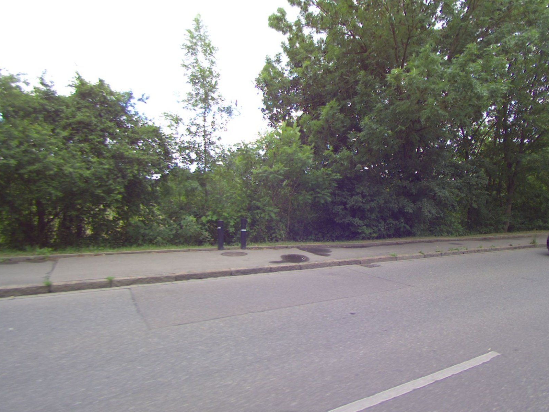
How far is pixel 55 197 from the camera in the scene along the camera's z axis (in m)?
8.53

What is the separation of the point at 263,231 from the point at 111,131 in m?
5.79

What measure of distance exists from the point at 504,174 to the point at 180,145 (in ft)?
67.7

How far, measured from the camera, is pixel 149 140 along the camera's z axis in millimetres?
9980

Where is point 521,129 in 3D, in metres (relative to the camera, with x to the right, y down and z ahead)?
(15.71, -4.66, 20.84)

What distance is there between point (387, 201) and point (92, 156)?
35.6ft

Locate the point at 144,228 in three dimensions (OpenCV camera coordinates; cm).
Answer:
(-383, 63, 1016)

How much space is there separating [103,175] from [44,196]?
69.3 inches

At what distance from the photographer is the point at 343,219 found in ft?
43.7

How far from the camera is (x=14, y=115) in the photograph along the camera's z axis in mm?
9153

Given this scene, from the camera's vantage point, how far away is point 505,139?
20319 millimetres

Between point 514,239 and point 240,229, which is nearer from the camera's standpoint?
point 240,229

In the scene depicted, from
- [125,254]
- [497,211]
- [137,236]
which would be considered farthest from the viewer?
[497,211]

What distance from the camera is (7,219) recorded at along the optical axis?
29.5 ft

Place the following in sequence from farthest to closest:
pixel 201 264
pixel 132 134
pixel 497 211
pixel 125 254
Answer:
pixel 497 211
pixel 132 134
pixel 125 254
pixel 201 264

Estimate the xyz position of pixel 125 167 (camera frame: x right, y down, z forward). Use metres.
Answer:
(-3.79, -0.95, 8.79)

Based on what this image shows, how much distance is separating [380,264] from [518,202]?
73.2 feet

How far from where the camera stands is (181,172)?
10.8m

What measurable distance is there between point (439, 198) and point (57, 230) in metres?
15.9

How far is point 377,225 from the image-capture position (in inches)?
570

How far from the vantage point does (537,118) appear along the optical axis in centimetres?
1645

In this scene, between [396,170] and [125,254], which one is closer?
[125,254]

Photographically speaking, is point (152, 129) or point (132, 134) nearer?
point (132, 134)
